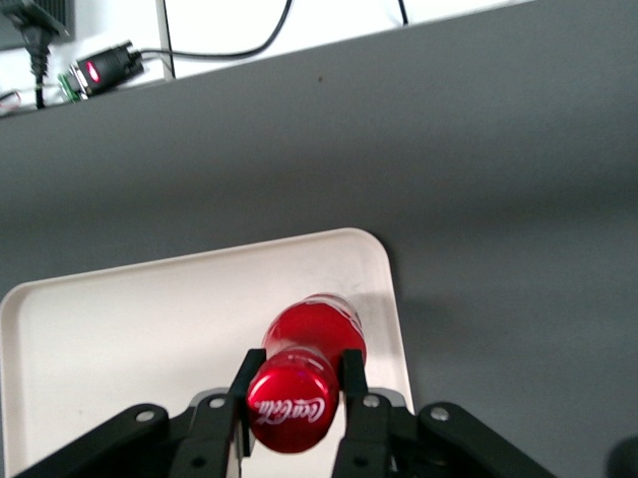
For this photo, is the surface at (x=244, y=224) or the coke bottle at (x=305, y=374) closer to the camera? the coke bottle at (x=305, y=374)
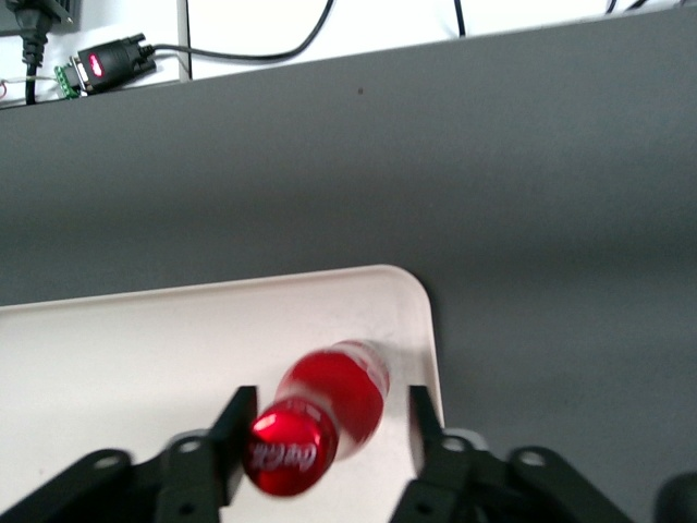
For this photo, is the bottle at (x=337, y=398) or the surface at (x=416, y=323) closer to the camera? the bottle at (x=337, y=398)
